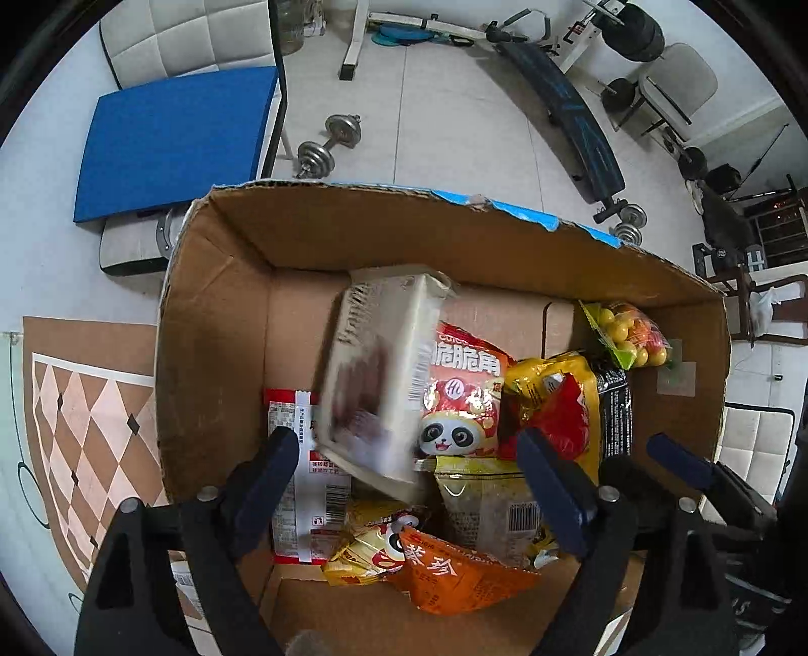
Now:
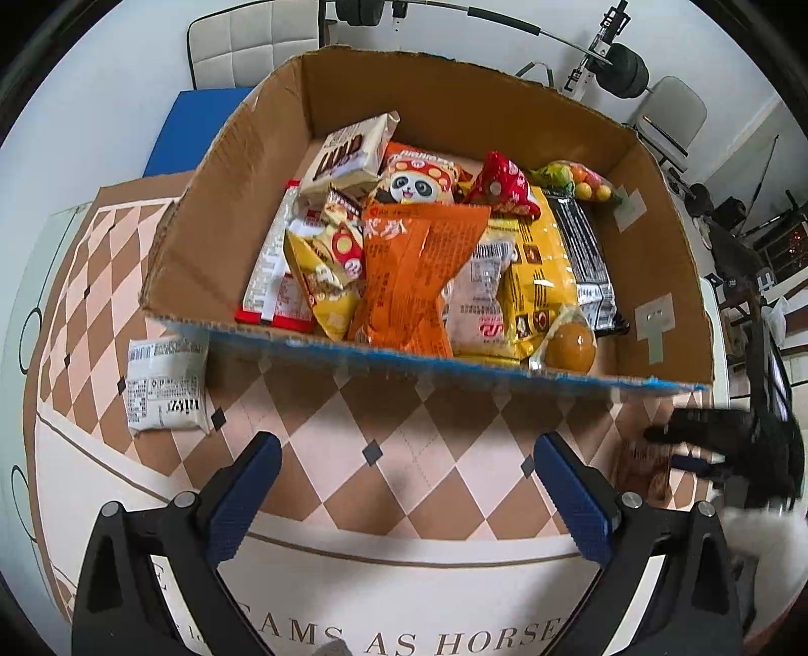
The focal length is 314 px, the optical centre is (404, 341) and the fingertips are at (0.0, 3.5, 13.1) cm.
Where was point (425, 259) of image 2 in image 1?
[474, 595]
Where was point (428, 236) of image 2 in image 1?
[479, 583]
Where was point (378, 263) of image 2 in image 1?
[426, 585]
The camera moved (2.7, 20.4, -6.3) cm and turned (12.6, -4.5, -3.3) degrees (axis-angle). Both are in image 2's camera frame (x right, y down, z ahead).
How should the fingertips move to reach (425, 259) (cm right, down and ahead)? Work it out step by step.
In image 1: (474, 595)
Lens distortion: too large to triangulate
Depth ≈ 15.2 cm
Right of the camera ≈ 1.1 cm
Down from the camera ≈ -4.1 cm
From the fingertips = (right, down, depth) - fingertips = (1.1, -4.1, 15.2) - (0.0, 3.5, 13.1) = (1.1, -7.6, 2.1) cm
Between the fingers? no
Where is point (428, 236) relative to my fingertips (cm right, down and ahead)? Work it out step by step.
In image 1: (479, 583)
Lens distortion: too large to triangulate
Depth ≈ 15.3 cm
Right of the camera ≈ 1.2 cm
Down from the camera ≈ -5.4 cm
From the fingertips = (right, down, depth) - fingertips = (1.2, -5.4, 15.3) - (0.0, 3.5, 13.1) = (1.2, -8.9, 2.2) cm
Between the fingers? no
